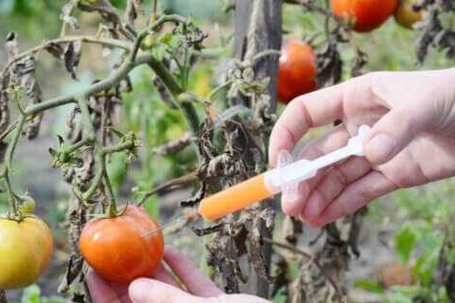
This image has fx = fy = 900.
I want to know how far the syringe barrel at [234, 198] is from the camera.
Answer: 0.611 m
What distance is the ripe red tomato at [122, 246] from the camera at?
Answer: 0.608 m
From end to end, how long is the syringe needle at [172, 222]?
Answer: 0.044 m
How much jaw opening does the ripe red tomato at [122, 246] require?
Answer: 0.058 m
